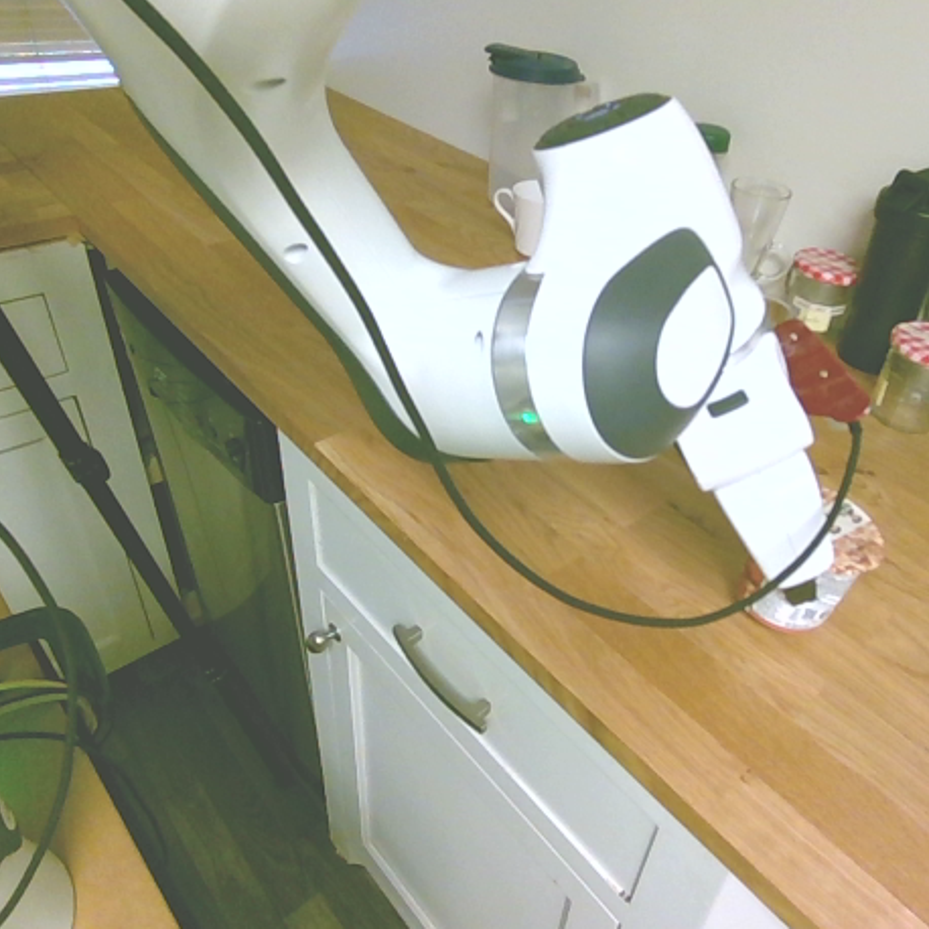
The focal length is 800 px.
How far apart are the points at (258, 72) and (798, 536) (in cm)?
31.8
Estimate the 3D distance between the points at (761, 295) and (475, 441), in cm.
17.3
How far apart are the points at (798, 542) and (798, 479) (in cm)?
3.5
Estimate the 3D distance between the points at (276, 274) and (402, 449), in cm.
10.6
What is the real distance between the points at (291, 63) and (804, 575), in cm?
33.6
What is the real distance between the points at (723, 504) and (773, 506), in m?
0.03
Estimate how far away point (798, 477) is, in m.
0.40
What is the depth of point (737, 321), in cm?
36.5
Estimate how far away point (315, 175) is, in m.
0.32
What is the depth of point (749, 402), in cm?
40.4
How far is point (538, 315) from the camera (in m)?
0.33
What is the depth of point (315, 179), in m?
0.32
